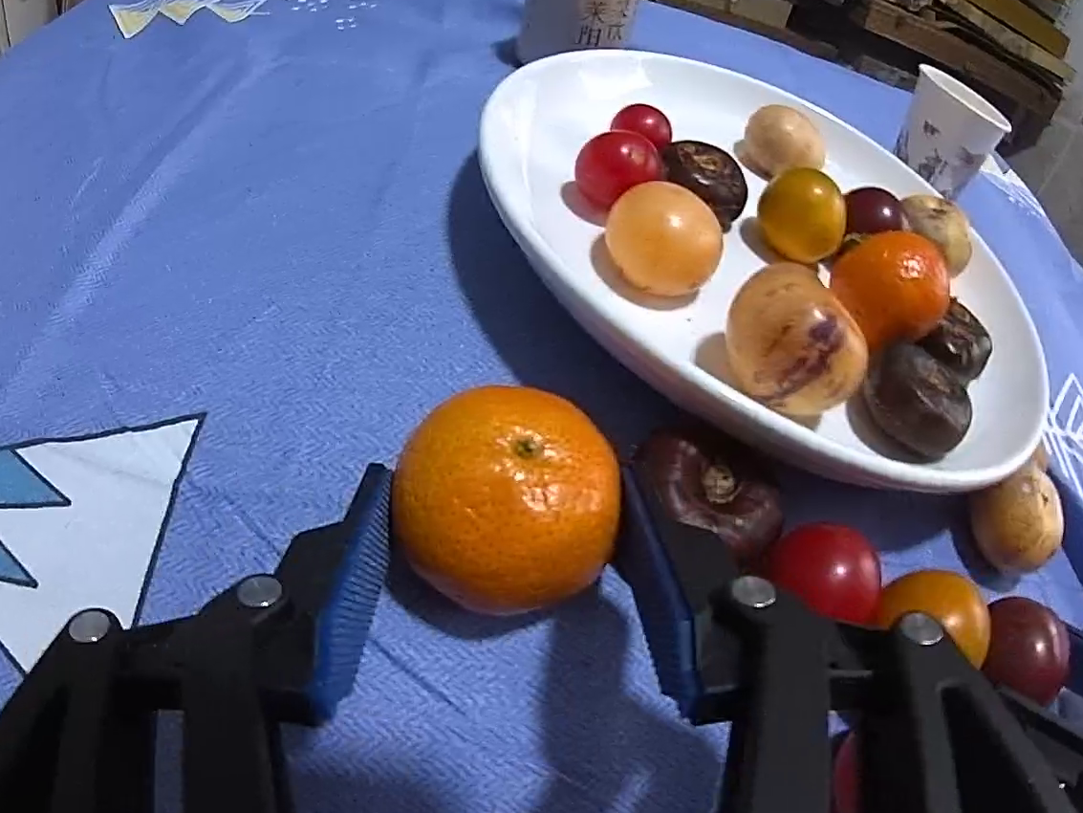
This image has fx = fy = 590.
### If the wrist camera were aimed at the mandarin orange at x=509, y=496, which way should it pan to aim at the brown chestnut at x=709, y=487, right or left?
right

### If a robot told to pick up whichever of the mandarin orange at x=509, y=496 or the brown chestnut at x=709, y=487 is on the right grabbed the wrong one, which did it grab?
the mandarin orange

